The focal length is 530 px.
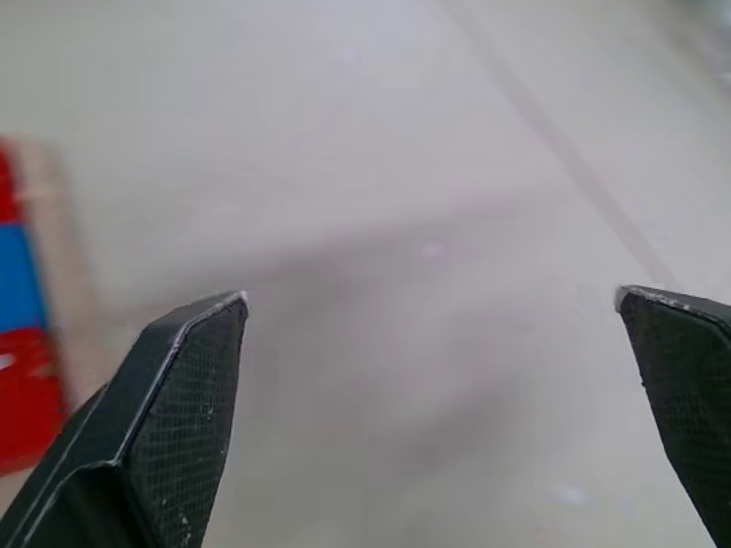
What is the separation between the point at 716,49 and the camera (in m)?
0.286

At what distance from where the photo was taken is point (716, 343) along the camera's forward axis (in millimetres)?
71

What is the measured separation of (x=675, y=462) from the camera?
8.2 cm

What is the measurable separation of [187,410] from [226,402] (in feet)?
0.054

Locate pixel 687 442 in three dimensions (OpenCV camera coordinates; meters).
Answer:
(0.048, 0.025, 0.079)

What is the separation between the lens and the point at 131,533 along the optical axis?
0.059m

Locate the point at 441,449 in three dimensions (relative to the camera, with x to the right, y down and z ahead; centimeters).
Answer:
(2.0, 4.5, 13.7)

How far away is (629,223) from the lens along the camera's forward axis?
0.740 feet

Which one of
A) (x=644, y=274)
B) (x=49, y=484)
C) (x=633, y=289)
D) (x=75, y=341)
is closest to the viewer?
(x=49, y=484)

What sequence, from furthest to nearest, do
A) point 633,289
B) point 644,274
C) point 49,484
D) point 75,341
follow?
point 644,274 → point 75,341 → point 633,289 → point 49,484

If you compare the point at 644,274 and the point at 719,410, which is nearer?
the point at 719,410

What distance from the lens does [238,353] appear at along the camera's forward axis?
9.7 cm

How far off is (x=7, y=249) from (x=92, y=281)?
0.022 metres

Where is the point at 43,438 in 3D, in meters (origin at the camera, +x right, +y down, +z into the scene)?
(-0.070, 0.036, 0.112)

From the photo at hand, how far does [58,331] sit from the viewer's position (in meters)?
0.129

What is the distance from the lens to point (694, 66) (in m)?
0.297

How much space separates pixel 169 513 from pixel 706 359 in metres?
0.074

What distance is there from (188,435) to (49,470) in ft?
0.059

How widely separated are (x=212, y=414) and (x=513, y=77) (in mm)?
243

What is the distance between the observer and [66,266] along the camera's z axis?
139mm

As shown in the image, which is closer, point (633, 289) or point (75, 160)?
point (633, 289)

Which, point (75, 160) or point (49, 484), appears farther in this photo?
point (75, 160)

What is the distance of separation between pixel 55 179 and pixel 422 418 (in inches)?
4.96
